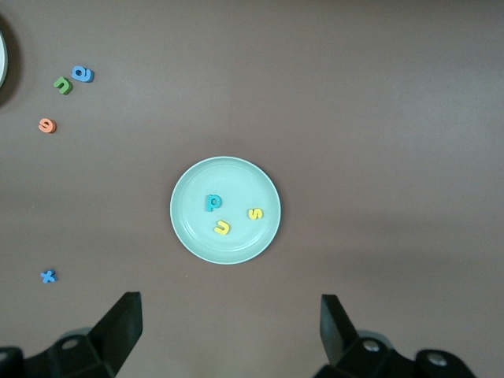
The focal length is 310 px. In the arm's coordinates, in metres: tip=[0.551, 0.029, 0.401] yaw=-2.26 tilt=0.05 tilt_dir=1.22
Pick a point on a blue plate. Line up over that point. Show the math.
Blue plate: at (244, 188)
Spot straight below the gripper: (256, 193)
Offset right in the picture ≈ -0.023 m
Offset up in the picture ≈ 0.009 m
Picture right, in the arm's axes = (cos(yaw), sin(yaw)) = (cos(-2.26), sin(-2.26)) = (-0.636, -0.772)
Picture up, in the arm's axes = (-sin(yaw), cos(yaw)) = (0.772, -0.636)
Move = offset right × picture right + offset up × picture up = -0.023 × (-0.636, -0.772) + 0.009 × (0.772, -0.636) = (0.022, 0.012) m
Target = tip + move = (0.551, 0.029) + (0.022, 0.012) = (0.573, 0.041) m
Length of the move = √(0.022² + 0.012²) = 0.025 m
Lined up already (within 0.02 m)? 0.025 ≥ 0.02, so no
